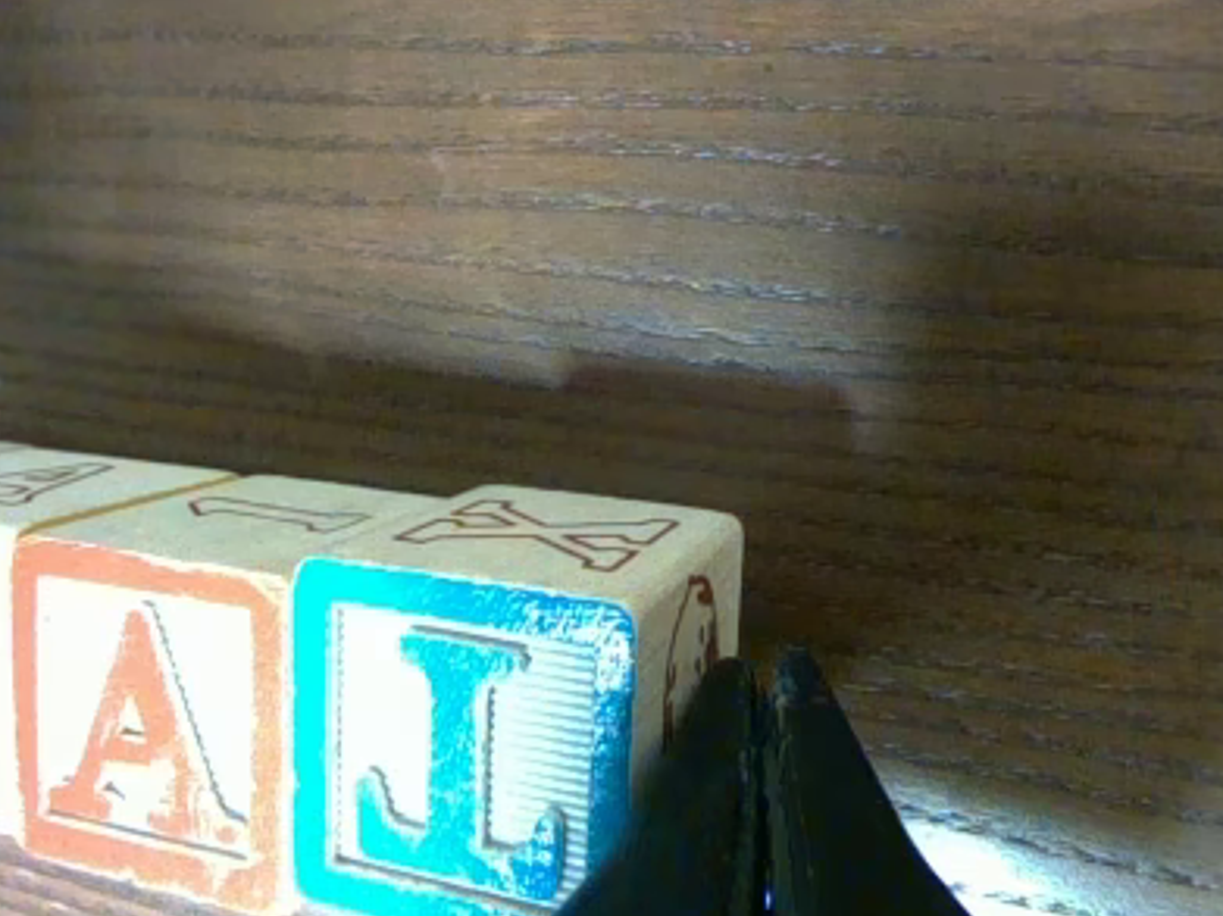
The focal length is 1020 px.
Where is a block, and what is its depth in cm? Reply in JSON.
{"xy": [517, 620], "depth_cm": 7.5}
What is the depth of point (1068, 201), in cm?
9.2
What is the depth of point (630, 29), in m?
0.102
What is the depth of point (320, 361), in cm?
11.4
